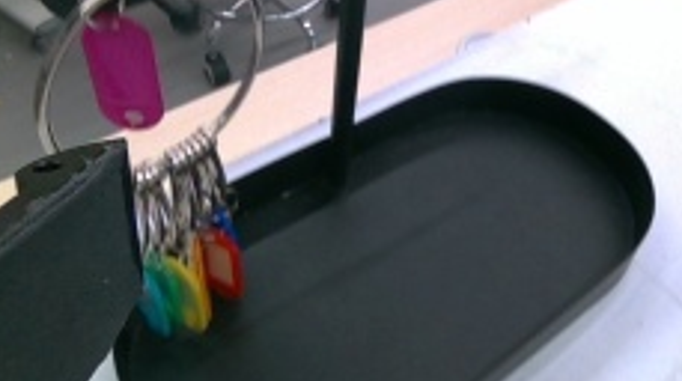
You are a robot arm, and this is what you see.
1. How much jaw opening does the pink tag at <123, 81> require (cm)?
1.9
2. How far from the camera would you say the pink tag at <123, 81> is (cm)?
20.9
